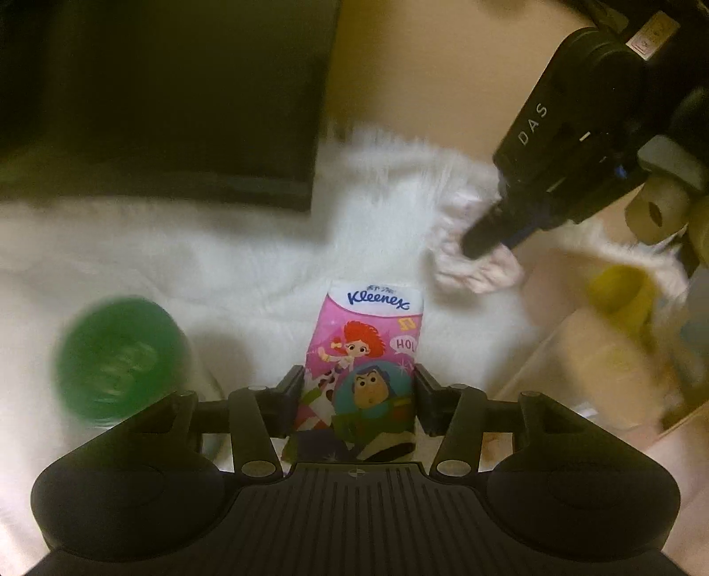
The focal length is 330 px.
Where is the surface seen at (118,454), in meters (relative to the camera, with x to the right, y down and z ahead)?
(-0.053, 0.036, 0.051)

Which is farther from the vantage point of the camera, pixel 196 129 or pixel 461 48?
pixel 461 48

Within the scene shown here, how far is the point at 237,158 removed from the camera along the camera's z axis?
0.545 feet

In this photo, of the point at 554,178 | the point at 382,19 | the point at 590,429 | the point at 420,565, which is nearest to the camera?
the point at 420,565

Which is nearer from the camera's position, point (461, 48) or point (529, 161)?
point (529, 161)

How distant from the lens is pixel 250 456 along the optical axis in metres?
0.06

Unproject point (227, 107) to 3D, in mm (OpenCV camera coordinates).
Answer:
(-69, -96, 144)

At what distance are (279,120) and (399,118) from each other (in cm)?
16.3

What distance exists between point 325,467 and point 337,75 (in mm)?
295

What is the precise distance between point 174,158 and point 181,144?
11mm

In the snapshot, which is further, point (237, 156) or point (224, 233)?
point (224, 233)

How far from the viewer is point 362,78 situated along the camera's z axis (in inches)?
9.86

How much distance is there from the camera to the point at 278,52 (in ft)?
0.42

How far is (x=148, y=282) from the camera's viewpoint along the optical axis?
0.26 metres

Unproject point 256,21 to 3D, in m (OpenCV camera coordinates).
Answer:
(-0.050, -0.132, 0.115)

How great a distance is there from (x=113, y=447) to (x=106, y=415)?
0.155ft

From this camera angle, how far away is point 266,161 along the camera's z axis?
0.17 m

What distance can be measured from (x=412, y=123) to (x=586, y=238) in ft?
0.80

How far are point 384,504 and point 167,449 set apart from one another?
0.157 feet

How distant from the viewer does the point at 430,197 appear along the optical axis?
256mm

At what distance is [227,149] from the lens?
0.16 meters

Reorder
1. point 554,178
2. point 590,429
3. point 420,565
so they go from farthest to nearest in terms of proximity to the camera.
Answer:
point 554,178, point 590,429, point 420,565

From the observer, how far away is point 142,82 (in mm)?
125
